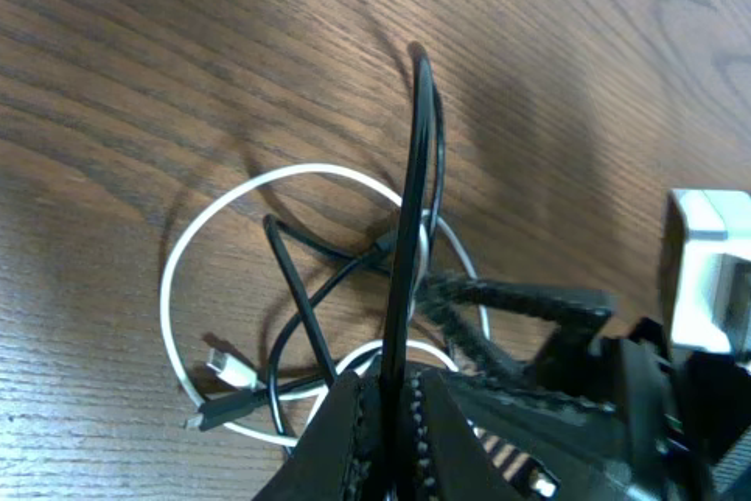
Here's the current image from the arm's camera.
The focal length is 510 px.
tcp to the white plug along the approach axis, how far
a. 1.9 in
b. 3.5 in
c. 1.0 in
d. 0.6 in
b
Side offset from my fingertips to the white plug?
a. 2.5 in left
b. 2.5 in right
a
